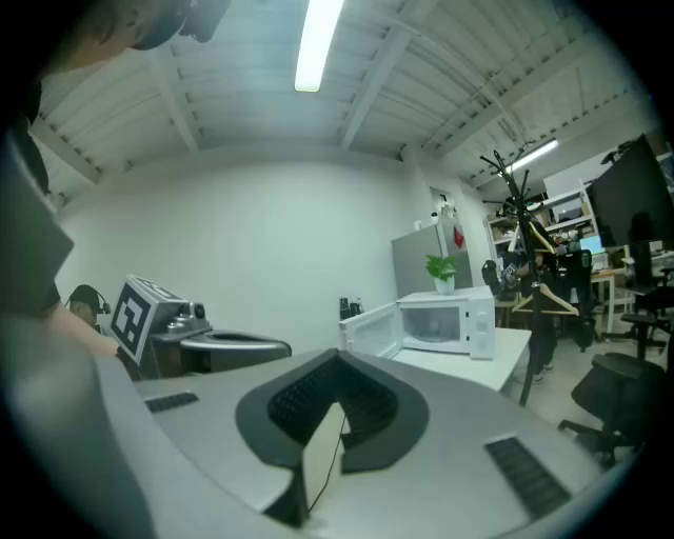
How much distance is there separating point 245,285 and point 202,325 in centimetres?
113.7

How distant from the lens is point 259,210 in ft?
4.117

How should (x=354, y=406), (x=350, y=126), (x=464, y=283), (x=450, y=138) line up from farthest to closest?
(x=450, y=138), (x=350, y=126), (x=464, y=283), (x=354, y=406)

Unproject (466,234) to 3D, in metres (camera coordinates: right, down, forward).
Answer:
(1.724, -0.467, 1.770)

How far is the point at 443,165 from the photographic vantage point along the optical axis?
1.891m

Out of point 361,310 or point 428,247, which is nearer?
point 428,247

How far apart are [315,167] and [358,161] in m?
0.546

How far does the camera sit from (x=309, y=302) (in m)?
1.273

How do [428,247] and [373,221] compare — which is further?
[373,221]

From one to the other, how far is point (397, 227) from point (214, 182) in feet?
6.234

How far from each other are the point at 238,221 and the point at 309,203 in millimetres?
639

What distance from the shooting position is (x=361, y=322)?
1.871ft

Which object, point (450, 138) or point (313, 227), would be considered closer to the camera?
point (313, 227)

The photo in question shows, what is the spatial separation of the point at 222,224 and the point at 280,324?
96.7cm

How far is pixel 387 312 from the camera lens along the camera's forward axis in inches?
26.66

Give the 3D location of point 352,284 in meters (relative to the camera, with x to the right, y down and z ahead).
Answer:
(0.134, 0.140, 1.402)

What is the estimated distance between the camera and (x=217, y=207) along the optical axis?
1.150m

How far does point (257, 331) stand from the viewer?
1125 mm

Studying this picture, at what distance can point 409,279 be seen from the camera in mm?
1356

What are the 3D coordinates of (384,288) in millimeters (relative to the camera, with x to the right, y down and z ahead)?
(461, 193, 1495)

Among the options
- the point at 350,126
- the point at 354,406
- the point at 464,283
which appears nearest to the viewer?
the point at 354,406

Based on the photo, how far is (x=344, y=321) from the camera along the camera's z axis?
53.9 centimetres

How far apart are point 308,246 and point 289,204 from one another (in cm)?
42.7
